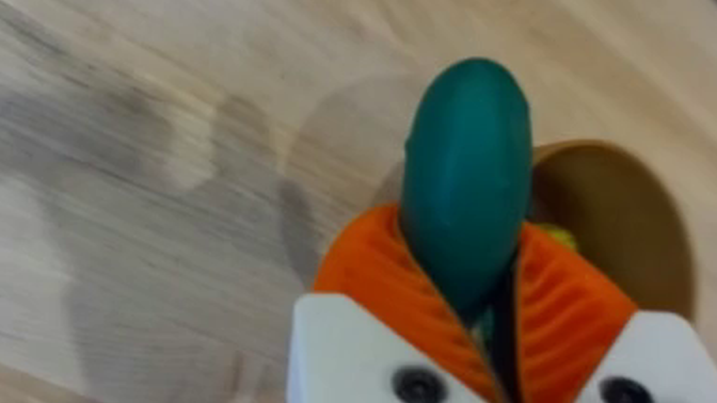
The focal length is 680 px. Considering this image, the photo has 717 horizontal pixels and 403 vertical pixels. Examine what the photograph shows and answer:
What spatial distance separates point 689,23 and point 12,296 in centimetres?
43.8

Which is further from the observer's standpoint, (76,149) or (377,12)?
(377,12)

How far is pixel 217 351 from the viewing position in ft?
0.987

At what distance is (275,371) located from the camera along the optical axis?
0.315m

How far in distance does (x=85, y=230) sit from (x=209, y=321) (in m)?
0.068

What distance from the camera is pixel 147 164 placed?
28.8cm

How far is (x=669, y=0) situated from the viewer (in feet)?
1.530

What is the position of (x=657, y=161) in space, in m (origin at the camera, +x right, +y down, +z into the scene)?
(0.186, -0.025, 0.458)

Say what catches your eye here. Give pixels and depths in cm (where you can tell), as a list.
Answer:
- yellow-orange bucket [623,221]: 38.2 cm
- vegetable [467,155]

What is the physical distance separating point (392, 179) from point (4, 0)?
0.638 feet

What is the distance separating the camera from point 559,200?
39.6cm

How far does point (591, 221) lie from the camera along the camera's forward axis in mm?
394

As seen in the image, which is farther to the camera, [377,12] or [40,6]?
[377,12]

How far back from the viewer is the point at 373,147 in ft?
1.145

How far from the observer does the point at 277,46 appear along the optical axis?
1.063ft

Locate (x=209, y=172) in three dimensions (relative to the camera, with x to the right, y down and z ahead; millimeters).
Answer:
(-67, -13, 303)

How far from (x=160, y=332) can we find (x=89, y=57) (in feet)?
0.393
